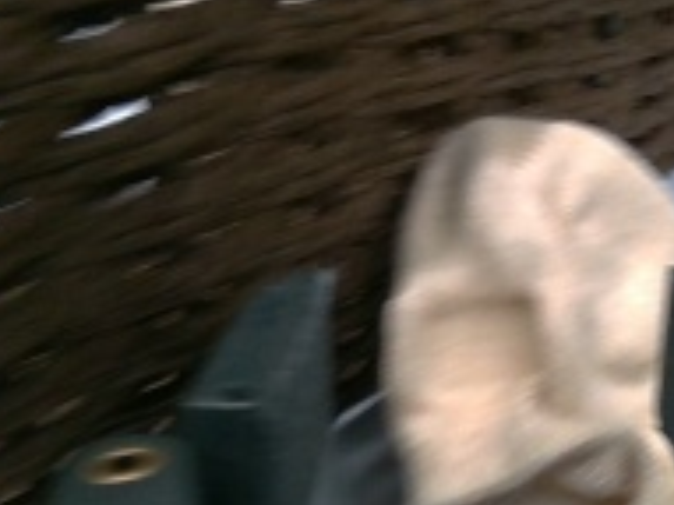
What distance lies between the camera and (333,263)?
0.14 meters

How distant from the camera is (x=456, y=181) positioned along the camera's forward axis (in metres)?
0.15

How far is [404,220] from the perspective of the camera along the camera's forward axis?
0.15 m

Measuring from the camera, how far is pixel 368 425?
17.5 cm

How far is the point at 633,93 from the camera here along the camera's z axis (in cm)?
19.4

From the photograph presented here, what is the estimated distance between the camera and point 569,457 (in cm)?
11.8

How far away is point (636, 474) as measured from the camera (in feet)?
0.39

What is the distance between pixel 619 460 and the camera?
0.12 meters
